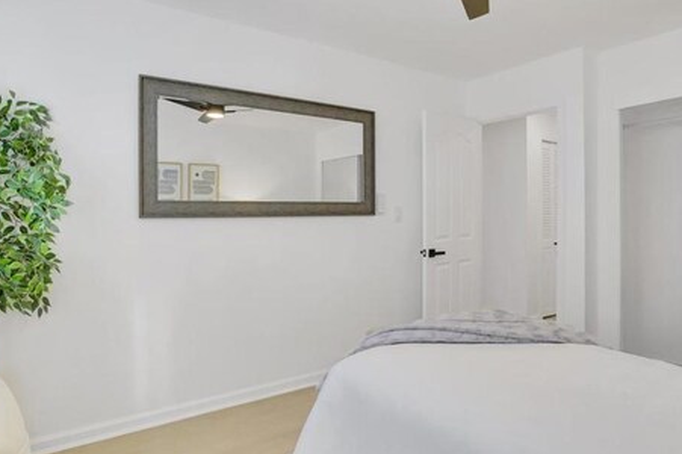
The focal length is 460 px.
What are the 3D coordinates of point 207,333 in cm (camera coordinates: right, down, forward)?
(-85, 68, 295)

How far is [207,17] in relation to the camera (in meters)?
2.88

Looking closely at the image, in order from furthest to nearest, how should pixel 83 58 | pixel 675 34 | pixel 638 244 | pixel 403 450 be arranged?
pixel 638 244 > pixel 675 34 > pixel 83 58 > pixel 403 450

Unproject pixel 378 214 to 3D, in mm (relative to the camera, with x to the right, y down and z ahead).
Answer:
(309, -105, 3730)

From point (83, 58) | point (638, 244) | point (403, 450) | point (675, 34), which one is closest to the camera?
point (403, 450)

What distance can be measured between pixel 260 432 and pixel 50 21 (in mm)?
2517

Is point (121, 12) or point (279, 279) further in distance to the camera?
point (279, 279)

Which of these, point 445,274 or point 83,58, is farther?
point 445,274

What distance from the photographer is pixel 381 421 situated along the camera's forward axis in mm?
1497

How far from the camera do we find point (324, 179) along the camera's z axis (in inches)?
136

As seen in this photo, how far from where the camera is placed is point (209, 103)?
2887 millimetres

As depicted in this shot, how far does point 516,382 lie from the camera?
1.52m

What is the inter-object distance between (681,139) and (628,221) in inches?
28.1

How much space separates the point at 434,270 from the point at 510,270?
158cm

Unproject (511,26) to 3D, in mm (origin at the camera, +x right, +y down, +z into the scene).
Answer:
(1145, -1342, 3049)

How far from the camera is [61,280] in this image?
97.1 inches

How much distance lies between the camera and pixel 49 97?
2.41 m

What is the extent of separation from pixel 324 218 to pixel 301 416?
138 cm

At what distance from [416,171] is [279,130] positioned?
4.37 feet

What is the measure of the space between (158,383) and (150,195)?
1.13 m

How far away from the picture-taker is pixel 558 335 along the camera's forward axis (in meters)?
2.04

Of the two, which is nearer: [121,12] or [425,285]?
[121,12]

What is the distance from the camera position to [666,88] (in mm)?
3186
